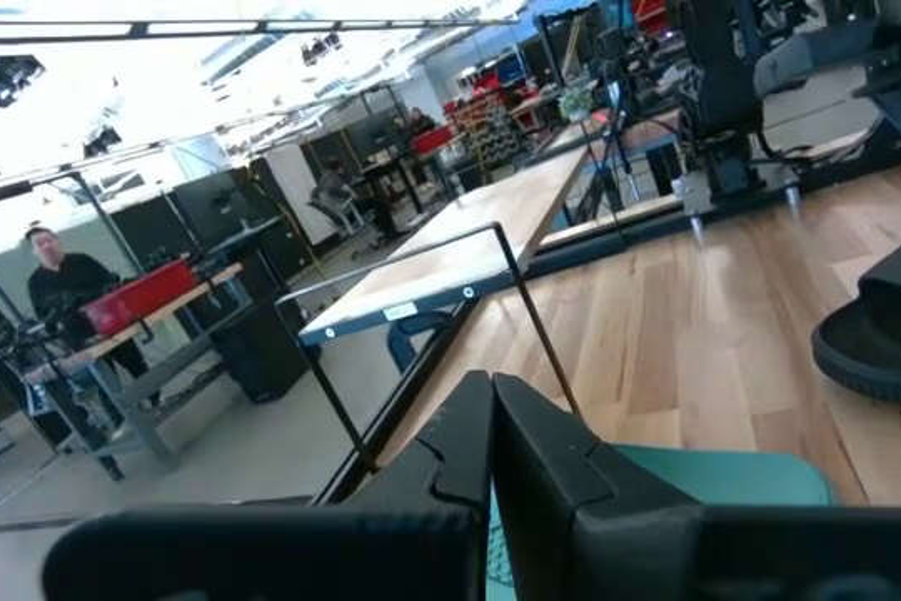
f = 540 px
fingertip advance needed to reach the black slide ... 7.6 inches.
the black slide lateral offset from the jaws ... Right by 10.0 inches.
